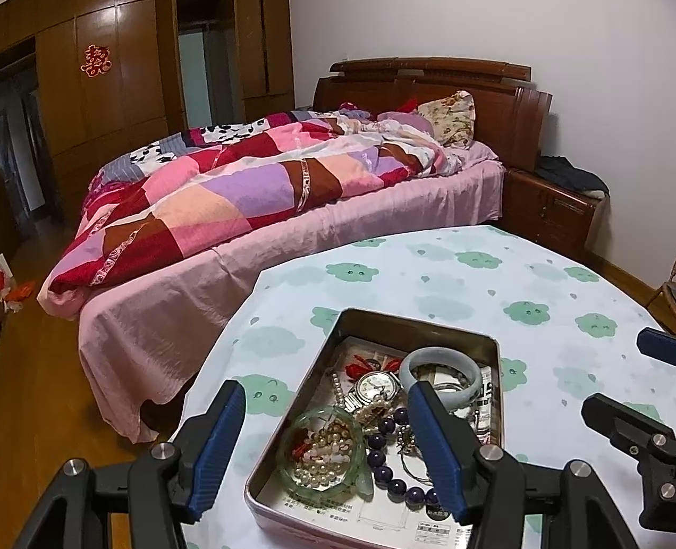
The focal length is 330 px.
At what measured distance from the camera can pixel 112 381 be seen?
0.660 m

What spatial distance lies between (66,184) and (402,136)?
2845mm

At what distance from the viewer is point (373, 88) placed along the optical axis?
86.27 inches

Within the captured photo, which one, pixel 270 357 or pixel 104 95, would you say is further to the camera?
pixel 104 95

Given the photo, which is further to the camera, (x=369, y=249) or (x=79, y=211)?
(x=79, y=211)

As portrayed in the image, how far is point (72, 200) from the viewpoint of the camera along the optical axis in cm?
223.1

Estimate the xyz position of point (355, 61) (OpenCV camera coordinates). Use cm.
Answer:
(16.4, -178.4, 231.8)

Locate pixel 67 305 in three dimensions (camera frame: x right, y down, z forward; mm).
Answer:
(-678, 61, 611)

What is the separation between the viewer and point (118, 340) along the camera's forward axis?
25.67 inches

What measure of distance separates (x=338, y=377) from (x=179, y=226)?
678 mm

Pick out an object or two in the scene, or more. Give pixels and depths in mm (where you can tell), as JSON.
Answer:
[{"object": "silver wristwatch", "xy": [377, 388], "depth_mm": 259}, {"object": "pale grey-green jade bangle", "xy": [444, 366]}, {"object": "translucent green glass bangle", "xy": [321, 451]}]

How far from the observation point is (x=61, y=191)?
2123 millimetres

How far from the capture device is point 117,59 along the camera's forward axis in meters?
1.962

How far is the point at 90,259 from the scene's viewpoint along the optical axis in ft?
2.154

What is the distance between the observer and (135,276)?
70.2 centimetres

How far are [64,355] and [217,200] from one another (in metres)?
1.128

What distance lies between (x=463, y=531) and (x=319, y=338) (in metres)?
0.225

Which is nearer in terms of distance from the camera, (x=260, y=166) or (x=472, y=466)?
(x=472, y=466)
